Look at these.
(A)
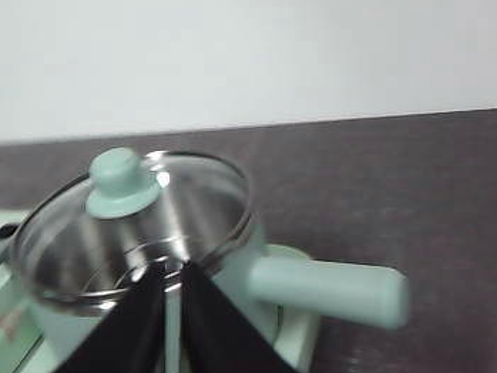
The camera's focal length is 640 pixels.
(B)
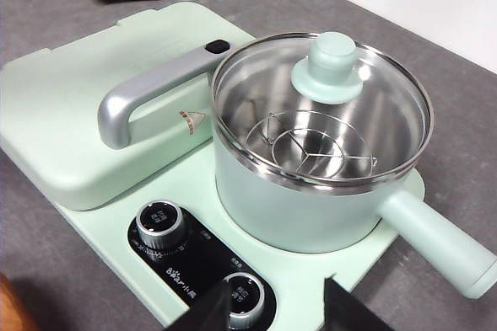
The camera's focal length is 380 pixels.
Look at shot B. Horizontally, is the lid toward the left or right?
right

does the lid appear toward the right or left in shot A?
left

